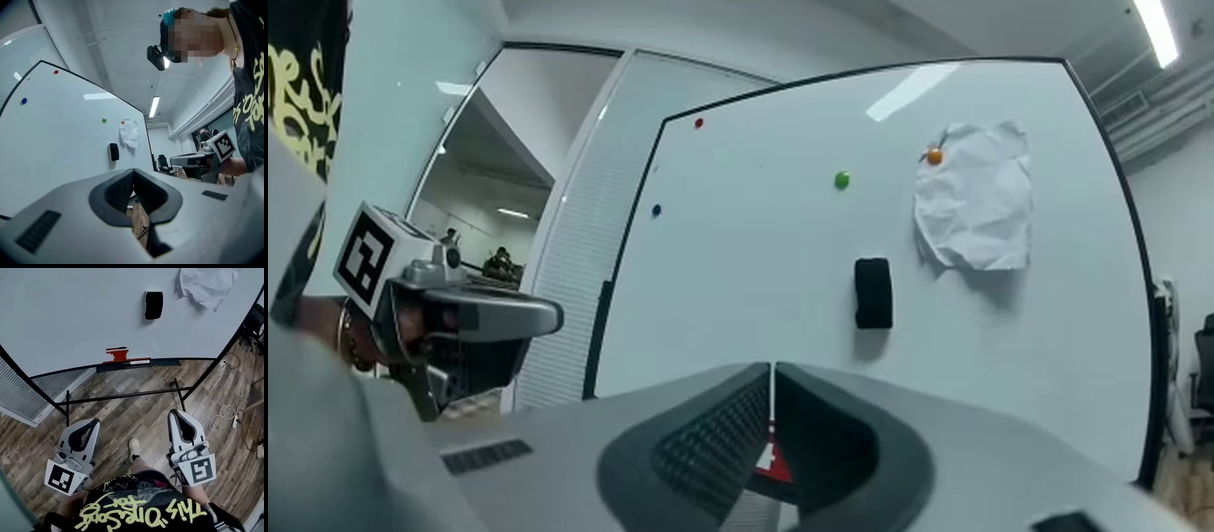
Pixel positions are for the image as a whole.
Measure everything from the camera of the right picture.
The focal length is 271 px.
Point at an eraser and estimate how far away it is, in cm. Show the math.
Pixel: (875, 291)
Opposite edges: (873, 258), (873, 329)
Size in pixels = 329 - 258 = 71 px
Real size ~ 10.9 cm
Depth = focal length * real size / size in pixels = 271 * 10.9 / 71 = 41.6 cm
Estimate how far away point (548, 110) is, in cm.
160.9
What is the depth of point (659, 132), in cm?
87.0
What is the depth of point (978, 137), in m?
0.439
